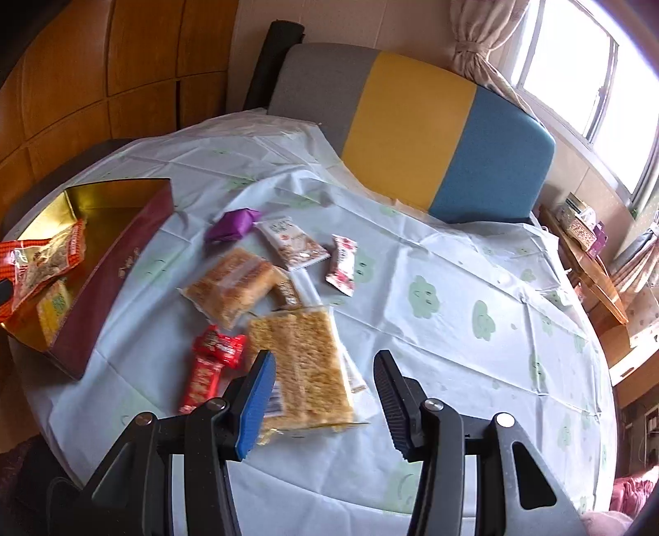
### I want the depth gap: how far behind the puffed-rice pack located at (300, 363) is the golden cake pack located at (231, 284)? Answer in centimeters. Format: JSON
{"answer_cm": 3.1}

### Ranking the red bar located at (209, 363) and the purple packet located at (232, 225) by distance from the camera, which comes out farther? Format: JSON
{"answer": "purple packet"}

### Has the white pack located at (291, 243) got more than 60 cm of space between it and the camera? Format: JSON
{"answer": false}

### Estimate depth: the round table located at (453, 350). Answer in centimeters. Format: JSON
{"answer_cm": 25.6}

### What's the additional depth of the small red-white sachet located at (344, 264) compared with the maroon box located at (111, 280)? Answer in centimeters. Format: JSON
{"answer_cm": 9.4}

### What's the camera's distance to the surface at (449, 113)? Answer in centimeters. Format: JSON
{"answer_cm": 63.3}

### The golden cake pack located at (231, 284) from the white pack located at (291, 243), distance? Answer in centimeters. Format: JSON
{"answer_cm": 9.4}

### Based on this photo, what's the distance between the maroon box located at (111, 280) and the small red-white sachet located at (344, 264)? Answer in centimeters. Format: JSON
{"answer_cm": 25.6}

